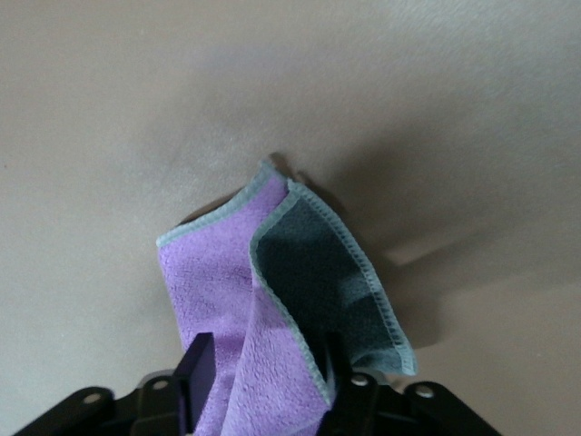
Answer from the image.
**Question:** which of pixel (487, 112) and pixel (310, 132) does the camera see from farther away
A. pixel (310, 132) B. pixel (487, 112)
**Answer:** A

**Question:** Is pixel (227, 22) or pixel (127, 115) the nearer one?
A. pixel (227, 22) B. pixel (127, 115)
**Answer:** A

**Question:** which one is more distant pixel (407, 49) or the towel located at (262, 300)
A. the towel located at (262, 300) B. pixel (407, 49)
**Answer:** A

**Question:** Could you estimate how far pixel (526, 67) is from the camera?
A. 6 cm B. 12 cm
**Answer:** B

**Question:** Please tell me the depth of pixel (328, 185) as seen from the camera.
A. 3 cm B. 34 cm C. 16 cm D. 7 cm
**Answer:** C

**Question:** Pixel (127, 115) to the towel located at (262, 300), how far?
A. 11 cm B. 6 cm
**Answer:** A

